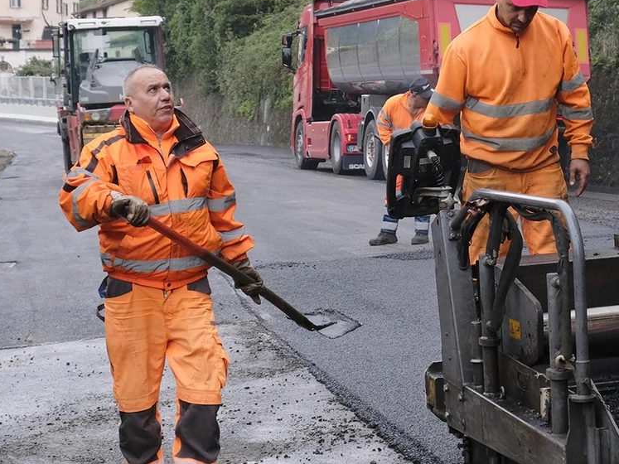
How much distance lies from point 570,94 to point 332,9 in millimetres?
17545

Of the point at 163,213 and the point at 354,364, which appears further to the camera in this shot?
the point at 354,364

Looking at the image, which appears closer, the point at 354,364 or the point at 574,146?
the point at 574,146

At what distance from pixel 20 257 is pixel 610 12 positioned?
449 inches

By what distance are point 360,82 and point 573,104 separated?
16.3 m

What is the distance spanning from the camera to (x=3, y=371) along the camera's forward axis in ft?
24.1

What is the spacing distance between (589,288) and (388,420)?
1654mm

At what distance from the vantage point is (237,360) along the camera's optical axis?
24.0 ft

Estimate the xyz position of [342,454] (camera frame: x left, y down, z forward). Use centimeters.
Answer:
(-15, 100, 533)

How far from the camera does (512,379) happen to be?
13.2ft

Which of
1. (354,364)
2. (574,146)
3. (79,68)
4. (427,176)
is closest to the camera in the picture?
(427,176)

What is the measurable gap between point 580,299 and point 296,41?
32.9 m

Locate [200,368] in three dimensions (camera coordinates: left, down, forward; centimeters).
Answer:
(44, 55, 481)

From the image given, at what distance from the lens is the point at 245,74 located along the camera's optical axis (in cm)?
3903

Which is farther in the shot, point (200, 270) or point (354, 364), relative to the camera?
point (354, 364)

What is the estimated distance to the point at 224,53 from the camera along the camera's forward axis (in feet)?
137

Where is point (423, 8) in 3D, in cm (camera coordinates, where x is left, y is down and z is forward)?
(-177, -346, 1835)

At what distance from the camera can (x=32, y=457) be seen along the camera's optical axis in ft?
18.1

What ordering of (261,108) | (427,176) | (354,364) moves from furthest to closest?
(261,108) > (354,364) > (427,176)

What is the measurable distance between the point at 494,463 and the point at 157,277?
1.57 metres

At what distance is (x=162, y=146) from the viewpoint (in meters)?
4.92

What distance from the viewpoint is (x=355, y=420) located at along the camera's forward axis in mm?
5852

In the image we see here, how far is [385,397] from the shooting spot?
619cm
